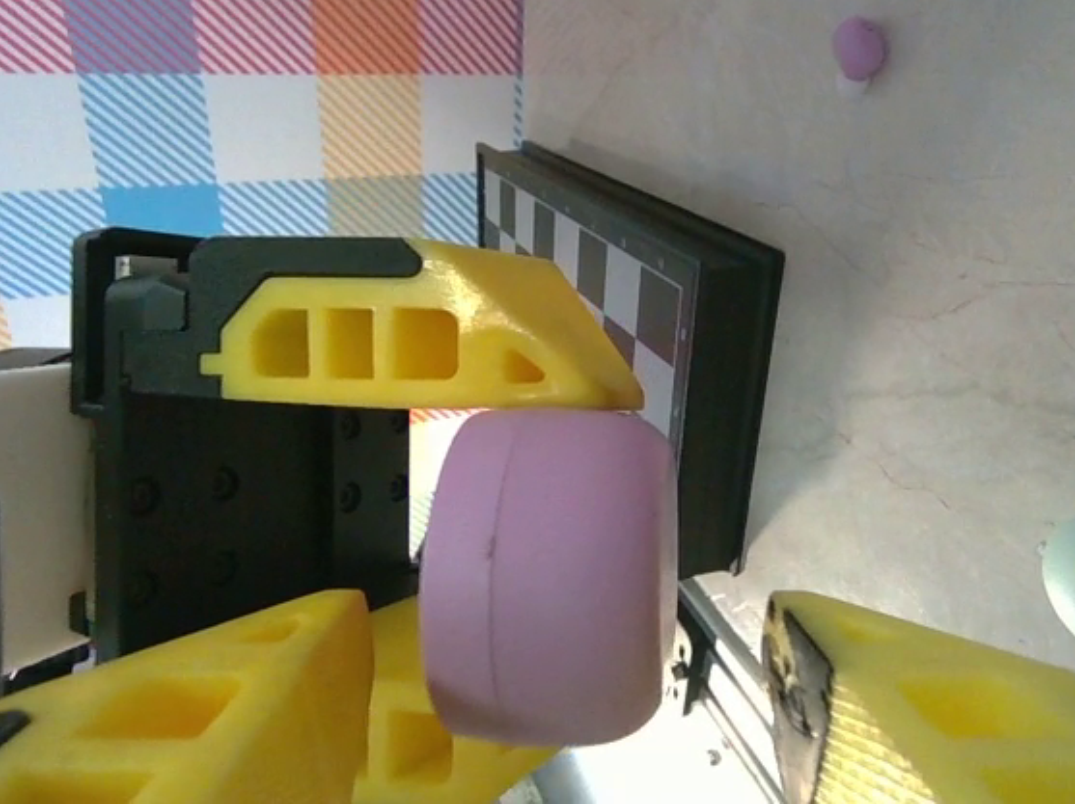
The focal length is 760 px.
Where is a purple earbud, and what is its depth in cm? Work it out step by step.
Location: (857, 51)
Edge pixels: (859, 16), (859, 81)
Size in pixels = 81 - 16 = 65 px
Physical size ~ 2.3 cm
Depth = focal length * physical size / size in pixels = 760 * 2.3 / 65 = 26.9 cm
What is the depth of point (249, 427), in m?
0.148
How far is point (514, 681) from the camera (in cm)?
8.4
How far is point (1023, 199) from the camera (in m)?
0.228
